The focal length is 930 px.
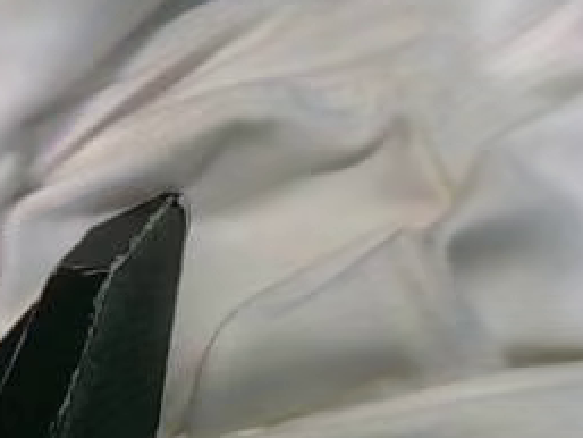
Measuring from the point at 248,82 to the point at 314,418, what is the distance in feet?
0.146

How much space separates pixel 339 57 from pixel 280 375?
0.151ft

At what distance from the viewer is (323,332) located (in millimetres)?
99

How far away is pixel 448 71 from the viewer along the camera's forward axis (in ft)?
0.397

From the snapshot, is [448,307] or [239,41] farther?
[239,41]

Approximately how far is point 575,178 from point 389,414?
0.036 metres

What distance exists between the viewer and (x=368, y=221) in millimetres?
112

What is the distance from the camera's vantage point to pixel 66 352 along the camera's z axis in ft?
0.273

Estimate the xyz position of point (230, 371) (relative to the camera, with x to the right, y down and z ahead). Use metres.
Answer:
(-0.006, 0.016, 0.101)

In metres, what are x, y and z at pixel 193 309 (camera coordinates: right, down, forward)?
(-0.011, 0.010, 0.110)

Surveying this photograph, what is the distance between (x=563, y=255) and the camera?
0.103 m

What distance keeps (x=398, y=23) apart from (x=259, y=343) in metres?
0.051

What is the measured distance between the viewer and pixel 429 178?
112 mm

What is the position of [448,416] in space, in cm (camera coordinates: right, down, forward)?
(1.5, 1.9, 9.3)

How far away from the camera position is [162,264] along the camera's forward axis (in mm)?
107

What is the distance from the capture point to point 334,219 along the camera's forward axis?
113 millimetres

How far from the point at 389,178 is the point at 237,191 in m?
0.019

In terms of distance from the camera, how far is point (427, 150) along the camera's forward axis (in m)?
0.114
